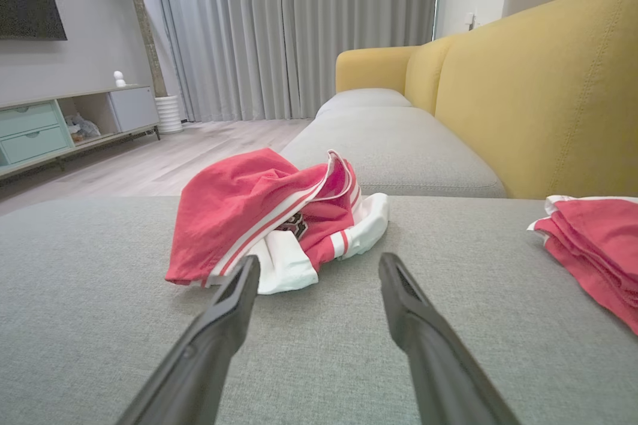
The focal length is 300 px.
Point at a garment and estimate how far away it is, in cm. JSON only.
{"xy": [276, 211], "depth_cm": 24.3}
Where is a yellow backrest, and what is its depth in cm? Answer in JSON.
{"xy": [569, 86], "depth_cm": 46.1}
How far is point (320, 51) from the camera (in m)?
3.16
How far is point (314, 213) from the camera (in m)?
0.27
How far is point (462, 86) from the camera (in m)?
1.01
